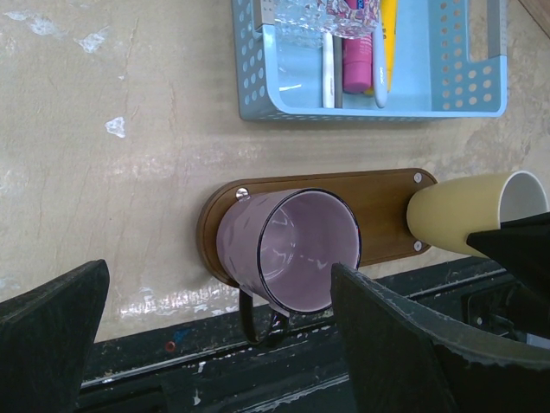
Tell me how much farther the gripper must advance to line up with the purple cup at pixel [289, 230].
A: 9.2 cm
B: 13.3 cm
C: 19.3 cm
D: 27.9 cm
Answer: B
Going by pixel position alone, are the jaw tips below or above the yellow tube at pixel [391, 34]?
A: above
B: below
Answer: B
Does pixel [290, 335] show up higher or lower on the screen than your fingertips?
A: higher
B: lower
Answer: B
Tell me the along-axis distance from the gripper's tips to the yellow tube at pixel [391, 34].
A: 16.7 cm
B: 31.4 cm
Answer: B
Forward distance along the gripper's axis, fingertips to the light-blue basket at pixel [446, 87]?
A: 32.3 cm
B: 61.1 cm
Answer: A
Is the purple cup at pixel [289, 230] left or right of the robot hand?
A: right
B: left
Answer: A
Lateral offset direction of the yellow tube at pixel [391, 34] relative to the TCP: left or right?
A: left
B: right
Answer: B
